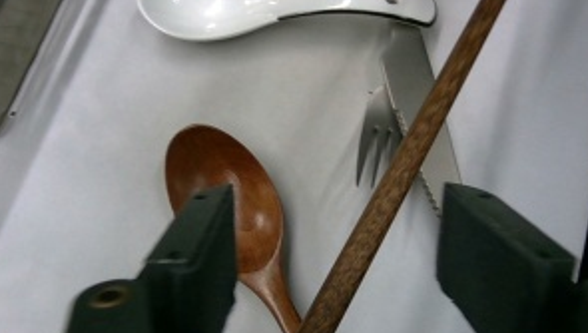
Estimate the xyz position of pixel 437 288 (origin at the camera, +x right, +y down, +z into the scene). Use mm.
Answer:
(56, 48, 167)

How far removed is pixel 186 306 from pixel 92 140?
161mm

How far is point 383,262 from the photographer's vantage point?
0.172 meters

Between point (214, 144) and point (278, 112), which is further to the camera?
point (278, 112)

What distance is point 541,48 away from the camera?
19.3 cm

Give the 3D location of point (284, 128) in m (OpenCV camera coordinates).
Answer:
(-0.004, -0.017, 0.196)

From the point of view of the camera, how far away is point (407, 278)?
0.169 m

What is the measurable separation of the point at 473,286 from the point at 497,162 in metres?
0.112

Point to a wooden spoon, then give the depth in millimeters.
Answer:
(214, 156), 178 millimeters

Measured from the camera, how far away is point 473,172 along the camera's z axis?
0.179 m

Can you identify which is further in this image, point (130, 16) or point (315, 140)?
point (130, 16)

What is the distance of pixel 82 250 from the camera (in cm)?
18.9

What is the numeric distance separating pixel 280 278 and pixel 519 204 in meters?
0.101

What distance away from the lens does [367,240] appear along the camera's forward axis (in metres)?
0.092

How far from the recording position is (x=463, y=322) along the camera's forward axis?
161 mm

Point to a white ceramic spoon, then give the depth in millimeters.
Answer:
(220, 0), 206 millimeters

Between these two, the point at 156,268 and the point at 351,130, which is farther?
the point at 351,130

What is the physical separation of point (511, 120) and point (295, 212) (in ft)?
0.329

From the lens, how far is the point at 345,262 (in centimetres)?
9.0
